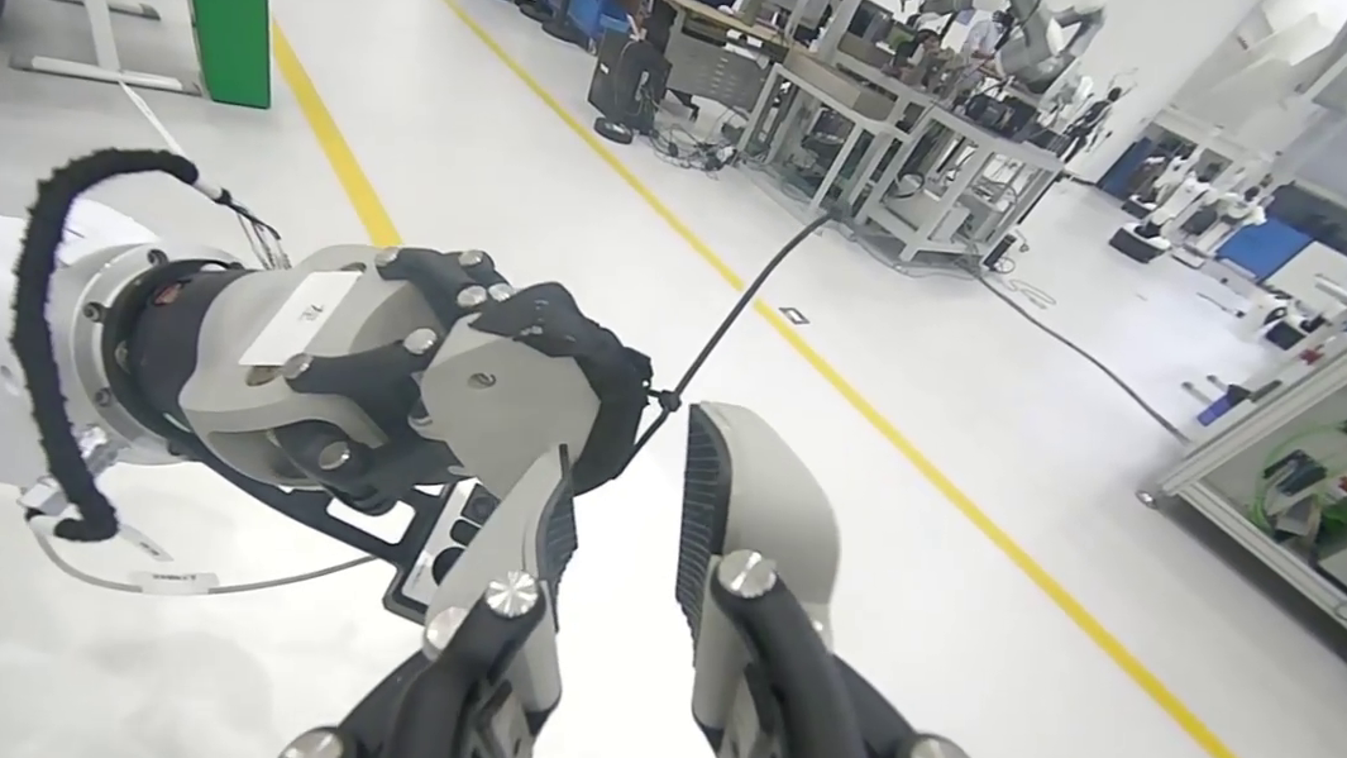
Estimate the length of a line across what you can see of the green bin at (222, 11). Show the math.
Real size ≈ 25.5 cm
Endpoints: (192, 18), (268, 2)
Size in the image = √((268 − 192)² + (18 − 2)²) = 78 px
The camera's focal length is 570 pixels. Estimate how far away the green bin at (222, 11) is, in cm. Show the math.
Distance from the camera = focal length × real size / size in the image = 570 × 25.5 / 78 = 186.3 cm
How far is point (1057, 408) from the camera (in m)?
2.92
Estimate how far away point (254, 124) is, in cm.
211.5
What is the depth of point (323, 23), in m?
3.03
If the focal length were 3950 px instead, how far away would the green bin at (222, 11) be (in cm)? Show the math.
Distance from the camera = focal length × real size / size in the image = 3950 × 25.5 / 78 = 1291.3 cm
